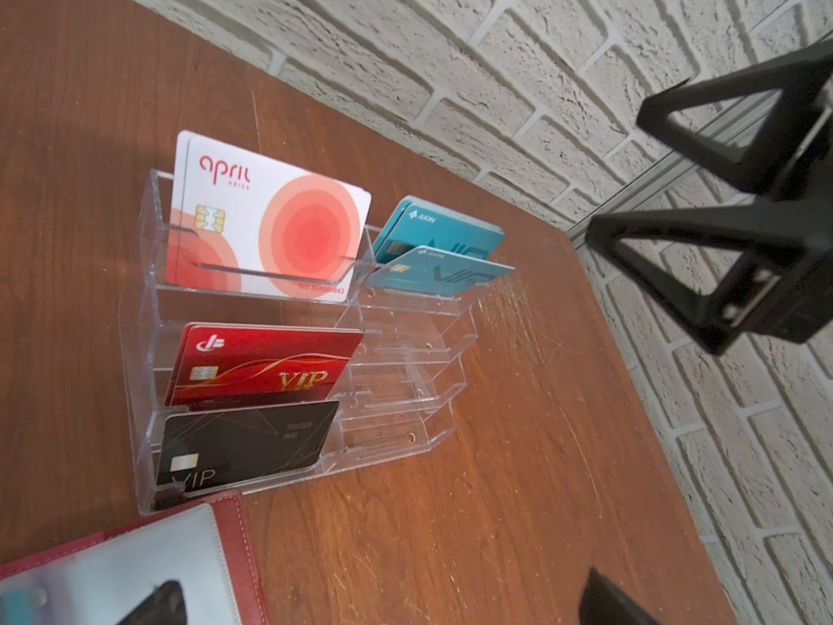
Question: The teal credit card @ (433,272) is fixed in place; which horizontal direction should the red card @ (235,361) be shifted to reach it?
Answer: right

Question: Against the black card @ (223,446), is the teal credit card @ (433,272) positioned right or left in this shot?
Answer: right

Question: Which way in the image, up or down, should the robot move the teal credit card @ (433,272) to put it at the black card @ (223,446)?
Answer: down

